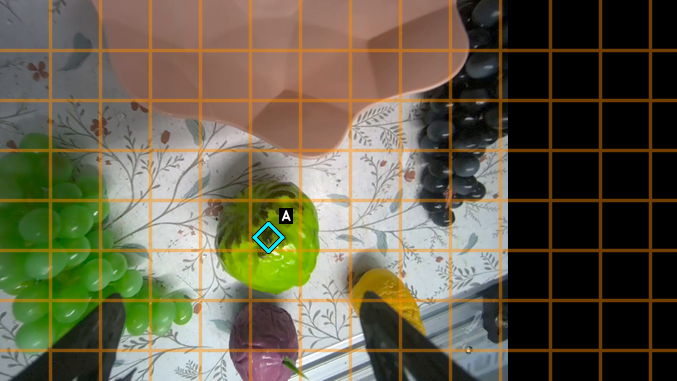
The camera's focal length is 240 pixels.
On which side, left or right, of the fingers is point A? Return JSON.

{"value": "right"}

